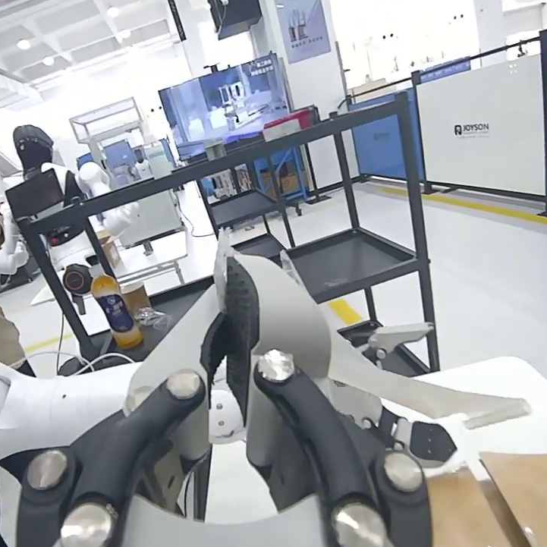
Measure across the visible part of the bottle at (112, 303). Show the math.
Real size ≈ 17.1 cm
Opposite edges: (99, 276), (133, 346)
Size in the image = √((133 − 99)² + (346 − 276)²) = 78 px
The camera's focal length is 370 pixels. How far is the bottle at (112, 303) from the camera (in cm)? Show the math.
Depth = focal length × real size ÷ size in the image = 370 × 17.1 ÷ 78 = 81.1 cm
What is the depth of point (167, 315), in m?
0.887
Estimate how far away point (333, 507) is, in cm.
6.3
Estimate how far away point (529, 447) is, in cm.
50.6
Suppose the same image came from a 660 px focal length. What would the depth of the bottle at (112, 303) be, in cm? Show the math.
Depth = focal length × real size ÷ size in the image = 660 × 17.1 ÷ 78 = 144.7 cm
